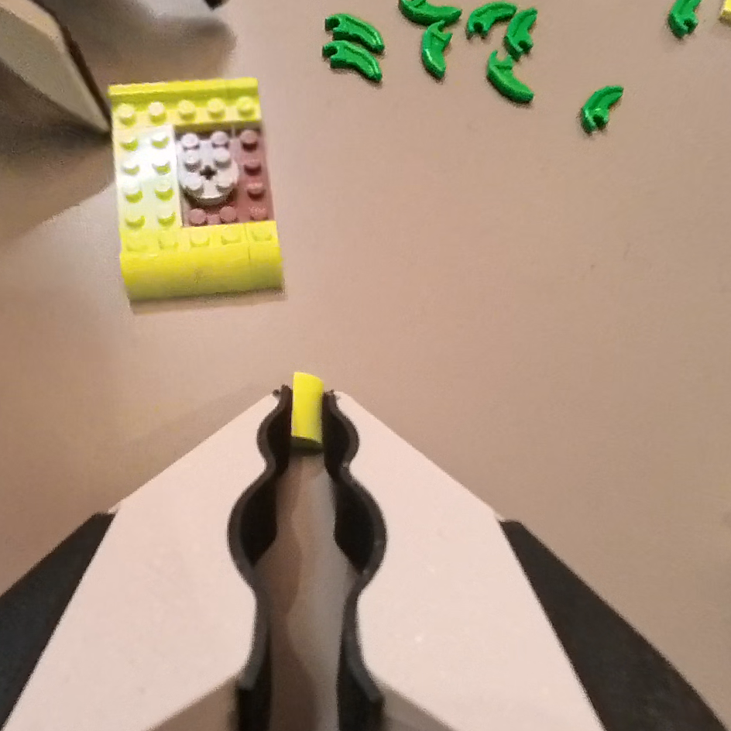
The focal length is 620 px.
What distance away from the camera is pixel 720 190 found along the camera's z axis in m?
0.203

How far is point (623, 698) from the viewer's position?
0.067 meters

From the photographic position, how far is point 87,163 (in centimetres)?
17.6

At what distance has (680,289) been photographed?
0.612ft

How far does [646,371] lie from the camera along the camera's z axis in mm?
175

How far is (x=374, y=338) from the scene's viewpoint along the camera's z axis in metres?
0.167

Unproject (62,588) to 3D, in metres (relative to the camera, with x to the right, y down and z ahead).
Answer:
(-0.040, 0.030, 0.075)

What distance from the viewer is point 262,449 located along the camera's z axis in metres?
0.109

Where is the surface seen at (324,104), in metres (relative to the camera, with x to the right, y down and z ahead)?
(-0.014, -0.074, 0.195)

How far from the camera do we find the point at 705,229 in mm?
196

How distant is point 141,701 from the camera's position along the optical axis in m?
0.061
